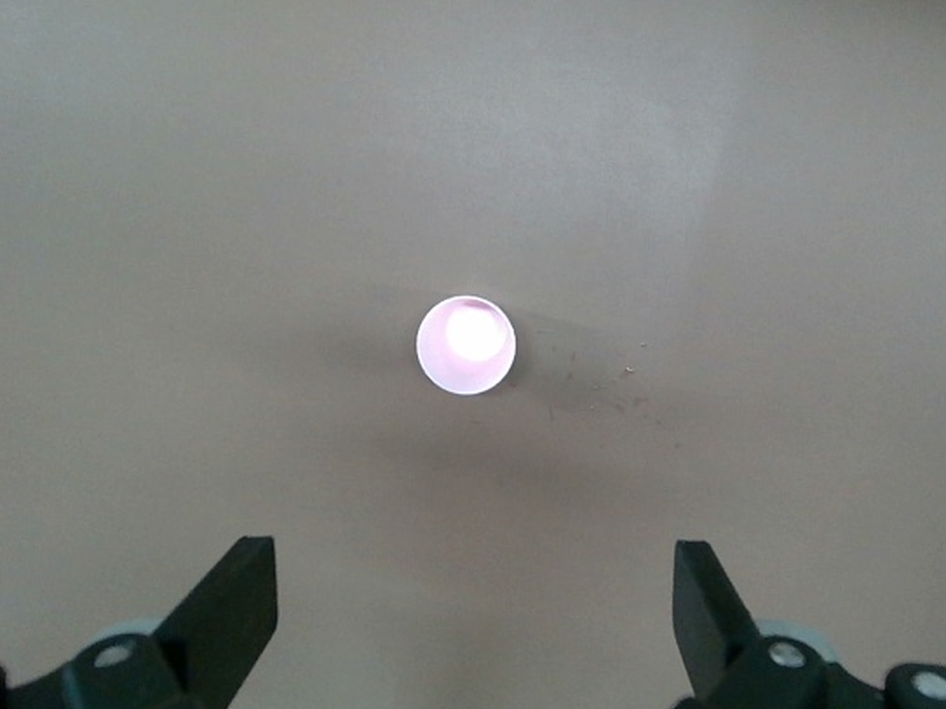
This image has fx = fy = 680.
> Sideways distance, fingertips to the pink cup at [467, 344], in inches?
1.5 in left
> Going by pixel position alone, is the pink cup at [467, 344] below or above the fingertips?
Above
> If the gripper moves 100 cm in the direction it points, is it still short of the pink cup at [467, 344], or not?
No
